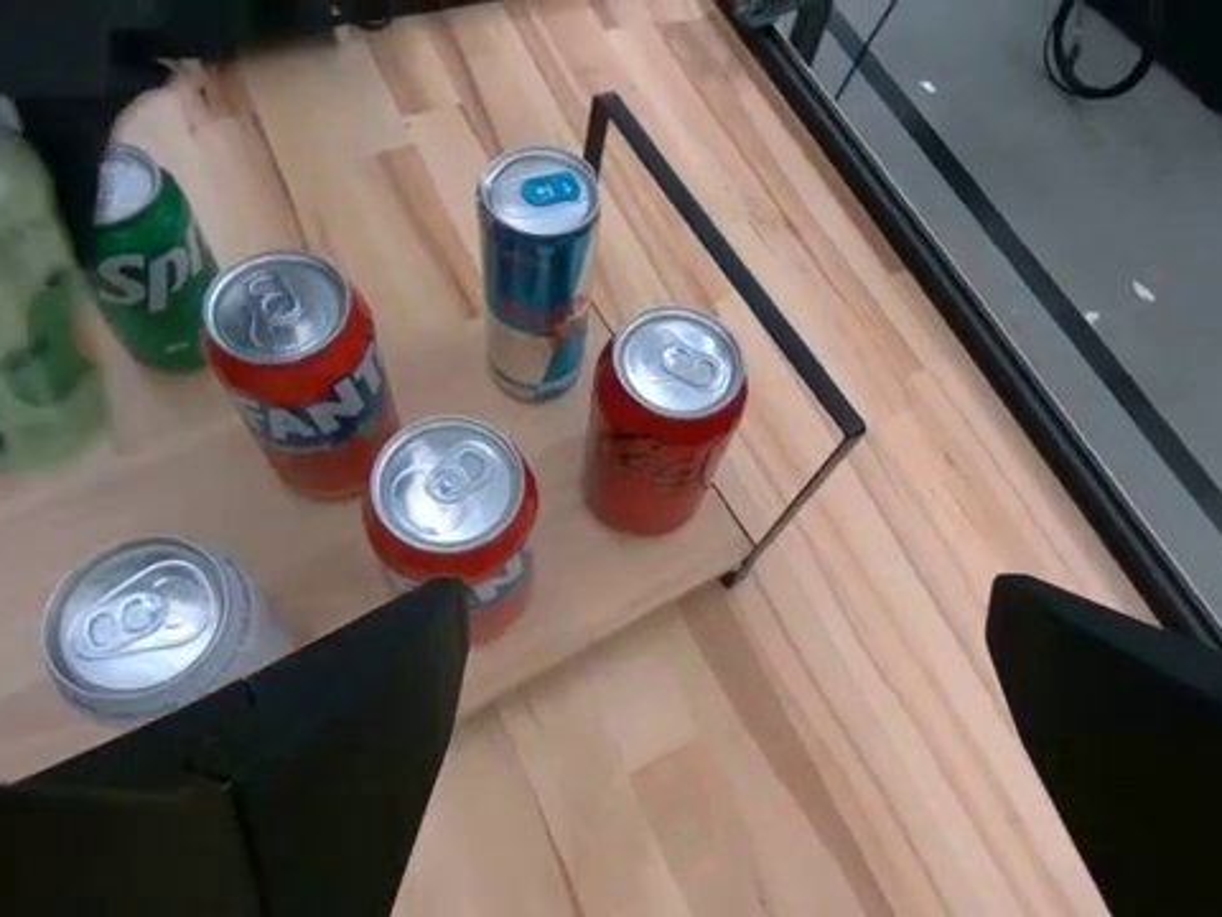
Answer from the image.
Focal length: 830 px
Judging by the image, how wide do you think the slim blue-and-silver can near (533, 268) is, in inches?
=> 1.9
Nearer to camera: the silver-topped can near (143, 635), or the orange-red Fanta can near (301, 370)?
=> silver-topped can
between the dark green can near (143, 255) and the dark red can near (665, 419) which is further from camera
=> dark green can
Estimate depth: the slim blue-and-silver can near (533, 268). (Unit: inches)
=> 14.4
